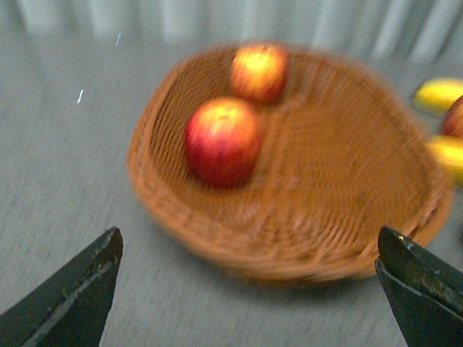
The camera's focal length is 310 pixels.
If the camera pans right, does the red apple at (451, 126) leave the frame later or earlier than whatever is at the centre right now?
Later.
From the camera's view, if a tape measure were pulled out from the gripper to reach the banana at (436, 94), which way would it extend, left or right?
Right.
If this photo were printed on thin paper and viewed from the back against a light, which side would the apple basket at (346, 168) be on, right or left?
Left.
